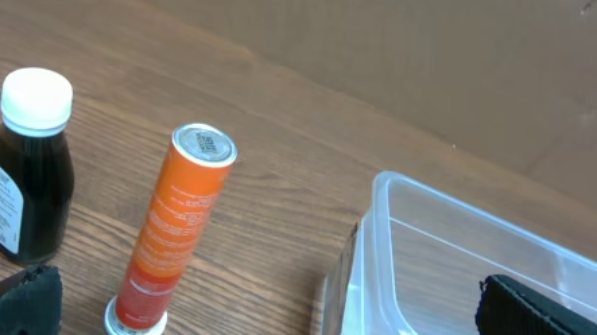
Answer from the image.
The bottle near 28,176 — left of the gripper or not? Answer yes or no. Yes
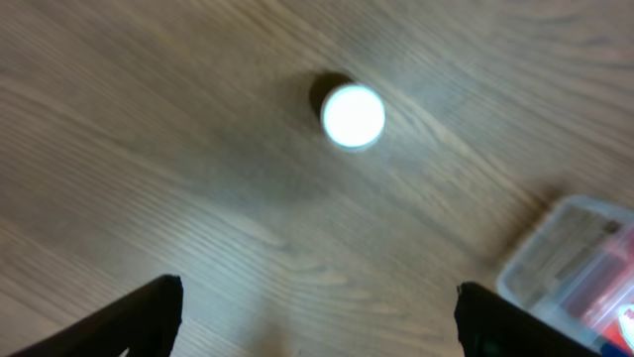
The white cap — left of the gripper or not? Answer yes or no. No
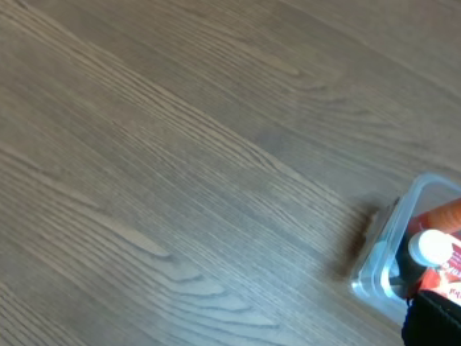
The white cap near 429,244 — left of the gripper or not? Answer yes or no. No
